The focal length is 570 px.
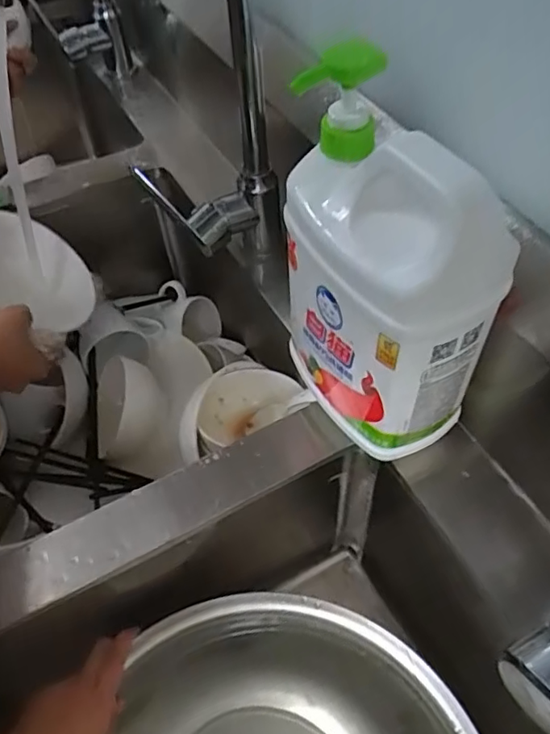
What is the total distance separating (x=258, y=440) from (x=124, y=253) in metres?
0.489

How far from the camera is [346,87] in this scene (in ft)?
1.028

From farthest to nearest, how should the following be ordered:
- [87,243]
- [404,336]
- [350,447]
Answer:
[87,243] > [350,447] > [404,336]

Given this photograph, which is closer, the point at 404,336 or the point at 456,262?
the point at 456,262

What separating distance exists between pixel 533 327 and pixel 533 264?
57 mm

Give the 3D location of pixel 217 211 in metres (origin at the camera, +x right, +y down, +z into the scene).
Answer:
(-0.057, -0.152, 0.559)

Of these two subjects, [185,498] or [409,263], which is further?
[185,498]

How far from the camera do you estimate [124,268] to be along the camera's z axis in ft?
2.862

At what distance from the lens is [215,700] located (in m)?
0.531

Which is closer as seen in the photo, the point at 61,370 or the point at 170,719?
the point at 170,719

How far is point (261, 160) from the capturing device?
536 mm

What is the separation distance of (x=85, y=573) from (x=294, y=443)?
0.607 ft

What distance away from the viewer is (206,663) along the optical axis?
20.86 inches

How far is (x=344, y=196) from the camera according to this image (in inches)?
12.90

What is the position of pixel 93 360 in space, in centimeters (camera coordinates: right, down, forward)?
(-22.2, -0.8, 69.6)

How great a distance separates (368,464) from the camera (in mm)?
494

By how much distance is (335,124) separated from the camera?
13.09 inches

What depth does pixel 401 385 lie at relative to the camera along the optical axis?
0.353 metres

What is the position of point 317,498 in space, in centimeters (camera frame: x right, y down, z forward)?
(4.0, 12.4, 53.6)

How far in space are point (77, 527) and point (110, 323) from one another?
305 mm

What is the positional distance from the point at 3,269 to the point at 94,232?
6.95 inches

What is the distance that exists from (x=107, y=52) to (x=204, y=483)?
743mm

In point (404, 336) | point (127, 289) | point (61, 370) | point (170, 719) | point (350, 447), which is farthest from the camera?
point (127, 289)
